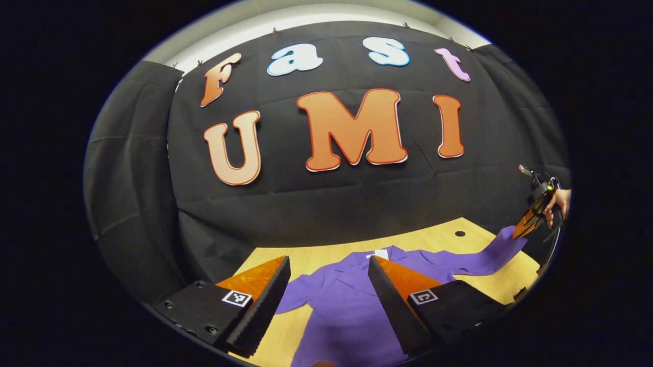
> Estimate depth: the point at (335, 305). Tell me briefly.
Approximately 35.1 centimetres.
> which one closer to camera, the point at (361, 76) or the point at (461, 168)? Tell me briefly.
The nearer one is the point at (361, 76).
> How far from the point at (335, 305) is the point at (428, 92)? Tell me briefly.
Approximately 92.2 centimetres.
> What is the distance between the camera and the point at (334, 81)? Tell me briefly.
I'd say 48.3 centimetres.
